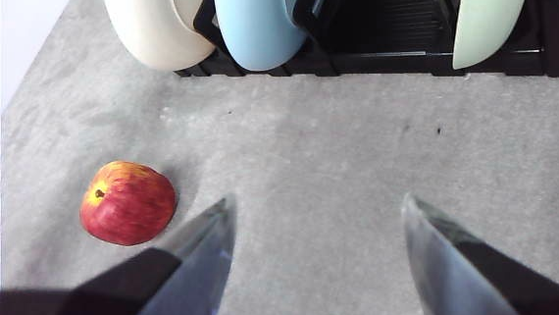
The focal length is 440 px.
For the fingers to line up with the apple, the hand should shift 16.2 centimetres to the left.
Measured from the fingertips, the rack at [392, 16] is 26.9 centimetres away.
The apple has a depth from the camera of 36.9 centimetres.
